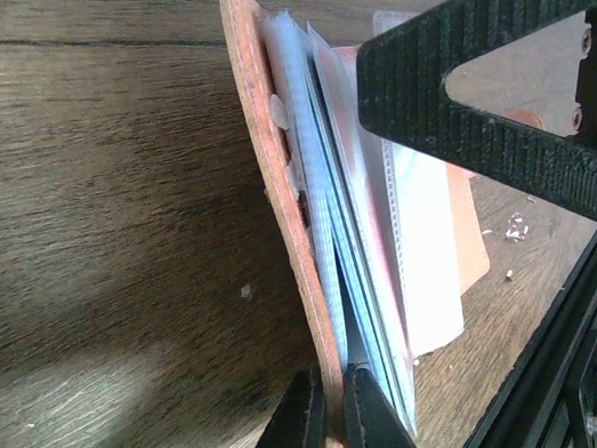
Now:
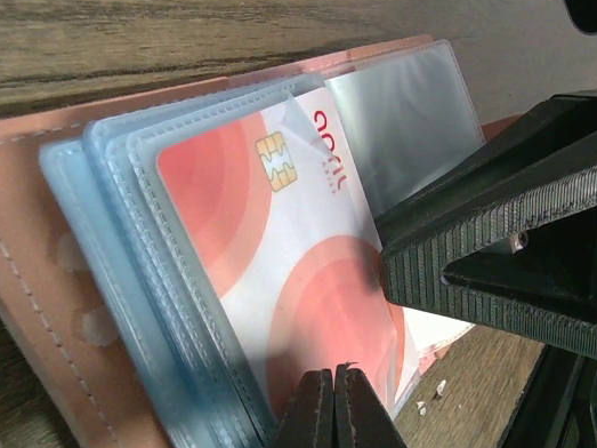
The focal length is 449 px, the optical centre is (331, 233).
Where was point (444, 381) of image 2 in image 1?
hidden
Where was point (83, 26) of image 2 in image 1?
[155, 4]
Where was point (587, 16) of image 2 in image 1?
moved
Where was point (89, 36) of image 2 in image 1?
[159, 11]
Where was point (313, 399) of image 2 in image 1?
on the gripper
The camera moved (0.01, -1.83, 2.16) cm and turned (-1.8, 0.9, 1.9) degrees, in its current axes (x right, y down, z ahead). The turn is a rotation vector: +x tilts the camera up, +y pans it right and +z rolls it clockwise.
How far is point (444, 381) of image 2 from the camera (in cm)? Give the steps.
Same point in image 1: hidden, so can't triangulate
Estimated depth ≈ 16.9 cm
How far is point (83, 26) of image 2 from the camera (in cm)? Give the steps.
Same point in image 1: (155, 4)
Lens distortion: small
With the camera's turn undone = (155, 4) rotated by (1.8, -0.9, -1.9) degrees = (136, -9)
Shift in x = 136 − 83 = 53 px
Pixels from centre = 136 − 331 = -195 px
Depth = (focal length × move right − pixels from centre × move ahead) ÷ shift = (449 × 0.01 − (-195) × 2.16) ÷ 53 = (4.49 − (-421.2)) ÷ 53 = 425.69 ÷ 53 = 8.0 cm
